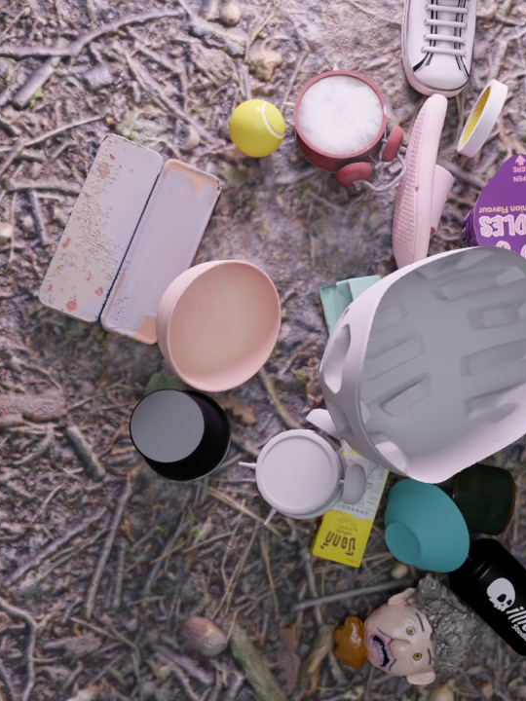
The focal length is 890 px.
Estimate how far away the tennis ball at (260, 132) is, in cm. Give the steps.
Edge pixels: (256, 98), (256, 158)
True size across the view ≈ 6.9 cm
Size in the image = 158 − 98 = 60 px
Distance = focal length × true size ÷ size in the image = 890 × 6.9 ÷ 60 = 102.3 cm
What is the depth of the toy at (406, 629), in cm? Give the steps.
Edge pixels: (339, 660), (456, 596)
True size across the view ≈ 15.9 cm
Size in the image = √((456 − 339)² + (660 − 596)²) = 133 px
Distance = focal length × true size ÷ size in the image = 890 × 15.9 ÷ 133 = 106.4 cm
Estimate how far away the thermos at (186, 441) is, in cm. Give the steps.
Edge pixels: (129, 435), (230, 435)
True size across the view ≈ 10.8 cm
Size in the image = 230 − 129 = 101 px
Distance = focal length × true size ÷ size in the image = 890 × 10.8 ÷ 101 = 95.2 cm
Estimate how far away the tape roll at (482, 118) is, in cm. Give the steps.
Edge pixels: (499, 81), (464, 156)
True size across the view ≈ 10.0 cm
Size in the image = √((499 − 464)² + (156 − 81)²) = 83 px
Distance = focal length × true size ÷ size in the image = 890 × 10.0 ÷ 83 = 107.2 cm
